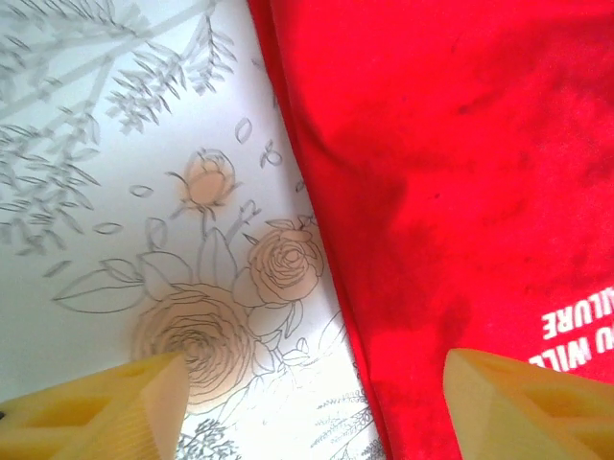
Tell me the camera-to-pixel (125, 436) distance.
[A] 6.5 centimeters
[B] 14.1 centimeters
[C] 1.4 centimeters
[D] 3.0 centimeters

A

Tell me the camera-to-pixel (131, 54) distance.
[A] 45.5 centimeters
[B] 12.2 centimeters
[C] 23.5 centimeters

B

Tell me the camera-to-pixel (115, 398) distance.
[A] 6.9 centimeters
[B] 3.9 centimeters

A

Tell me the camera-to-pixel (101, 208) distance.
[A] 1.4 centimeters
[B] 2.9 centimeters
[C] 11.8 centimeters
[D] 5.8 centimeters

C

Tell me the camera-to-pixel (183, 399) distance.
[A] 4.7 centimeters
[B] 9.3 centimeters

B

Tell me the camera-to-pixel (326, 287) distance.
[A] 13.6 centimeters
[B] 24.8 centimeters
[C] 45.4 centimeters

A

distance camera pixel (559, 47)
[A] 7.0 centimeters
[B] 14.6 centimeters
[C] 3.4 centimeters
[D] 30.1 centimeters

B

